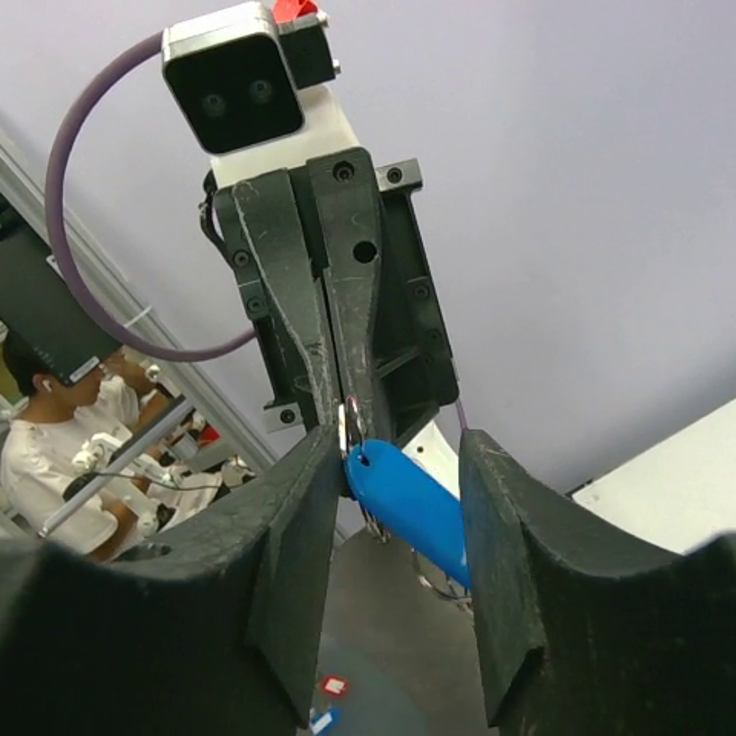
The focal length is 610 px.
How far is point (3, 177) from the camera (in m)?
0.638
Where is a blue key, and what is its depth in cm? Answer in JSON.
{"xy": [411, 505], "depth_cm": 13.7}
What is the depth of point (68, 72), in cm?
63.0
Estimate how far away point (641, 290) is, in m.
0.796
